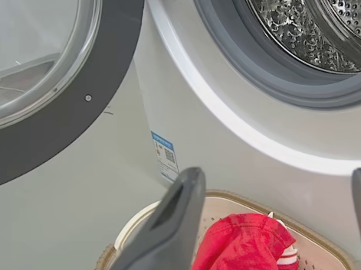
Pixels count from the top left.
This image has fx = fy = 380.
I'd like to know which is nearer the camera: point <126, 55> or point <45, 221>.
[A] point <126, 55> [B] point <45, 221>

A

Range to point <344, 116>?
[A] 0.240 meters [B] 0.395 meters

B

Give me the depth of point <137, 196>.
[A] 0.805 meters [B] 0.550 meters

A

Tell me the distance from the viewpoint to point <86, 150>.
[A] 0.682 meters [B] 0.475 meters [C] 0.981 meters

C

